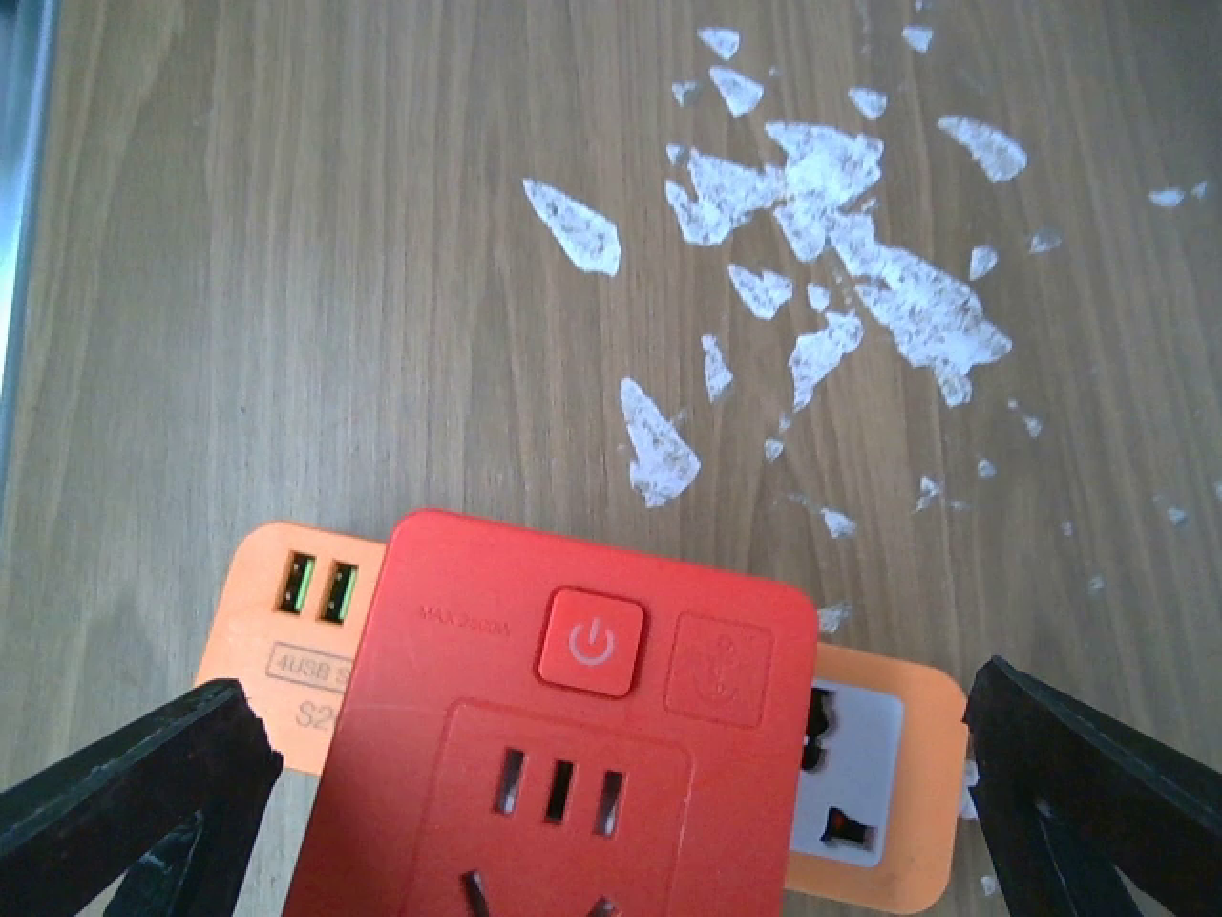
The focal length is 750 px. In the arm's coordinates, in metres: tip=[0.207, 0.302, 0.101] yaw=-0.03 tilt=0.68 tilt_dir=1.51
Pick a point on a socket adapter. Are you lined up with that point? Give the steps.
Socket adapter: pixel (571, 765)
Spot straight below the gripper: (617, 718)
Error right in the picture ≈ -0.006 m
Error up in the picture ≈ -0.006 m
Picture right, in the arm's axes = (cos(yaw), sin(yaw)) = (cos(-0.03), sin(-0.03)) = (1.000, -0.030)
Picture up, in the arm's axes = (-sin(yaw), cos(yaw)) = (0.030, 1.000)
Move = error right × picture right + error up × picture up = -0.006 × (1.000, -0.030) + (-0.006) × (0.030, 1.000) = (-0.006, -0.006) m
Goal = tip + move = (0.207, 0.302) + (-0.006, -0.006) = (0.201, 0.296) m
Length of the move = √((-0.006)² + (-0.006)²) = 0.008 m
Lined up (within 0.02 m)? 0.008 < 0.02, so yes
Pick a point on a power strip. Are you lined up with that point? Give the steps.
Power strip: pixel (249, 612)
Spot straight below the gripper: (617, 718)
Error right in the picture ≈ -0.075 m
Error up in the picture ≈ 0.015 m
Picture right, in the arm's axes = (cos(yaw), sin(yaw)) = (cos(-0.03), sin(-0.03)) = (1.000, -0.030)
Picture up, in the arm's axes = (-sin(yaw), cos(yaw)) = (0.030, 1.000)
Move = error right × picture right + error up × picture up = -0.075 × (1.000, -0.030) + 0.015 × (0.030, 1.000) = (-0.075, 0.017) m
Goal = tip + move = (0.207, 0.302) + (-0.075, 0.017) = (0.132, 0.319) m
Length of the move = √((-0.075)² + 0.017²) = 0.077 m
Lined up (within 0.02 m)? 0.077 ≥ 0.02, so no
